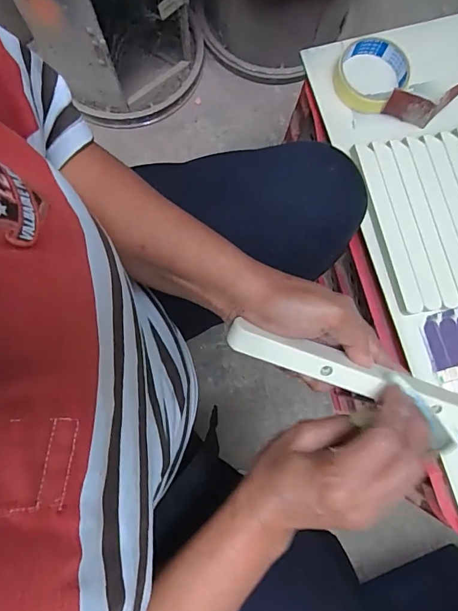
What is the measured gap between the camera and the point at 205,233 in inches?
10.87

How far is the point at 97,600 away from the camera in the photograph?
0.177 m

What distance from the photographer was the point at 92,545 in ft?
0.581

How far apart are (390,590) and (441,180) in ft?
1.994

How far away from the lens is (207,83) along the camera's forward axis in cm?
82.3

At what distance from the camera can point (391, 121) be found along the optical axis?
0.471 meters

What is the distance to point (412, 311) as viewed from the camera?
446 mm

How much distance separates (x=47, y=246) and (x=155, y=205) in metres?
0.121

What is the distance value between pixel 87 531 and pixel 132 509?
3.0cm

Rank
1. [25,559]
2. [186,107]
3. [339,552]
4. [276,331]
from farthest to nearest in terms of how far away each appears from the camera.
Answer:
[186,107]
[339,552]
[276,331]
[25,559]

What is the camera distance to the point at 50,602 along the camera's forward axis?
156mm

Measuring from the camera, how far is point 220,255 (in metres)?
0.270

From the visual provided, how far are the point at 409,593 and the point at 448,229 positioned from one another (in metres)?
0.542

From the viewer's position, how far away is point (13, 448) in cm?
15.2

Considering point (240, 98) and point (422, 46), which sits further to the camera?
point (240, 98)

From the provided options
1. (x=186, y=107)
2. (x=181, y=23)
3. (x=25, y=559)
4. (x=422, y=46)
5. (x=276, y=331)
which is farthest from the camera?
(x=186, y=107)

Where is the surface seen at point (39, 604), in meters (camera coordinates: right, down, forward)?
(-0.067, 0.105, 0.153)

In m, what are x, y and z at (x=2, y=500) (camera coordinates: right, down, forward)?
(-0.079, 0.067, 0.149)

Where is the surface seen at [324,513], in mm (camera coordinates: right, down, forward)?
(57, 123, 256)

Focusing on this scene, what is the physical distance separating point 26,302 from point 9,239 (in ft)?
0.078

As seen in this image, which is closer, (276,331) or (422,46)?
(276,331)

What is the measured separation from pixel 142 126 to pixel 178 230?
0.597 meters

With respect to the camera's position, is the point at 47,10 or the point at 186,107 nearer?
the point at 47,10
